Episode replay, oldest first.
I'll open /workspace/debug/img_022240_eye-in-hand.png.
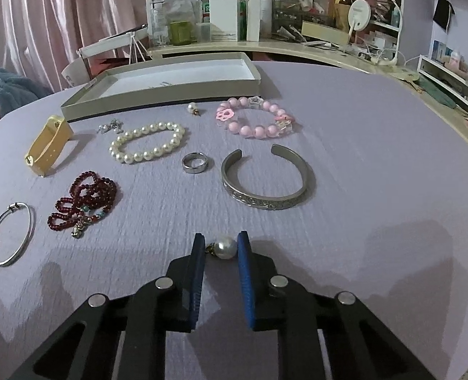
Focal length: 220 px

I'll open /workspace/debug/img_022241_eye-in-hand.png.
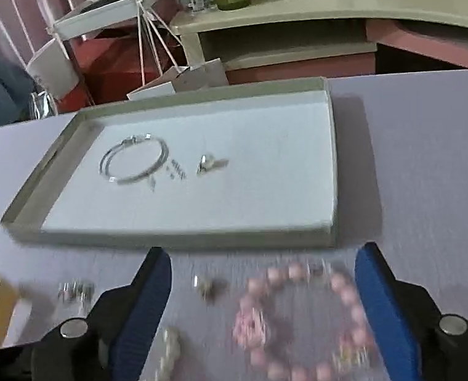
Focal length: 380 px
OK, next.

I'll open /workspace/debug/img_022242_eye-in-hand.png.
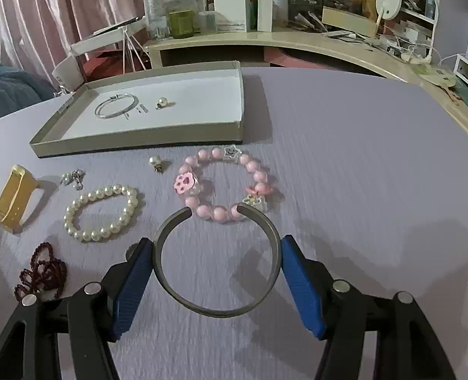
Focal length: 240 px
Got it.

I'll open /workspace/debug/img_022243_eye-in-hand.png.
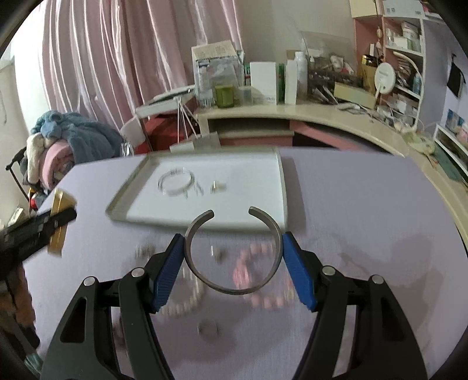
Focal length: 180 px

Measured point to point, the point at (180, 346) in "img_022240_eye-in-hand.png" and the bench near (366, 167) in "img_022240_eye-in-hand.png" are 0.205 m apart.
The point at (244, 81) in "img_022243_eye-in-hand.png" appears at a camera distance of 0.665 m.
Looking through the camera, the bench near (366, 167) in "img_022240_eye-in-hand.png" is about 0.184 m away.
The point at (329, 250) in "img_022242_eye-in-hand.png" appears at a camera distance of 0.162 m.
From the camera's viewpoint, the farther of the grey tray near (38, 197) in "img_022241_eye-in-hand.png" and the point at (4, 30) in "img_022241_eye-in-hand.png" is the point at (4, 30) in "img_022241_eye-in-hand.png".
